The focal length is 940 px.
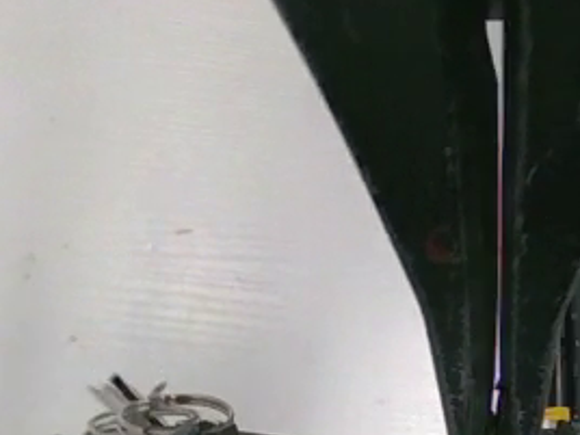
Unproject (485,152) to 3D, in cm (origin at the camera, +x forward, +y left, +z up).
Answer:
(12.0, -2.5, 0.8)

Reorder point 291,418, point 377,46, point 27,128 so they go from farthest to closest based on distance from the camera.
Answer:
point 27,128, point 291,418, point 377,46

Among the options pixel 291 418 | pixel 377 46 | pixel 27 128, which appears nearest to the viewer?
pixel 377 46

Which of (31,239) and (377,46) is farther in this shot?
(31,239)

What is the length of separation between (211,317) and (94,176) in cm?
8.8

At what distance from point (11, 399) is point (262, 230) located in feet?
0.455

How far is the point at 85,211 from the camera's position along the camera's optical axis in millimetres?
458

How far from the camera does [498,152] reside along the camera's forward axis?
0.121 m

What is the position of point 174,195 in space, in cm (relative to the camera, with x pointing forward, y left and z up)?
(46.7, 5.4, 0.9)

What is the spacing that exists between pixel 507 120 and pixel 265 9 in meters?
0.415

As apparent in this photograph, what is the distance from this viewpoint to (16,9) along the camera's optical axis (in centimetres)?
49.4

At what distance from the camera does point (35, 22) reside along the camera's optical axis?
1.616ft

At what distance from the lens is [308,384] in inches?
17.33

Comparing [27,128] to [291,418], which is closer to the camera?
[291,418]

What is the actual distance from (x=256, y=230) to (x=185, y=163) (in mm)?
48

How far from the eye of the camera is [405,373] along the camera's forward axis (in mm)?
449

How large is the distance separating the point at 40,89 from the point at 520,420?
379mm

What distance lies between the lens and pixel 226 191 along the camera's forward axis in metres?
0.472

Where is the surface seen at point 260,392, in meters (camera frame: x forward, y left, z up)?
(0.435, 0.013, -0.082)

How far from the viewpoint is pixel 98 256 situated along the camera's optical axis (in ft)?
1.476

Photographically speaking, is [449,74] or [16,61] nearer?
[449,74]

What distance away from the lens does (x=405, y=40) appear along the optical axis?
106 mm

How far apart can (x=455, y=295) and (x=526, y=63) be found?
0.040 m
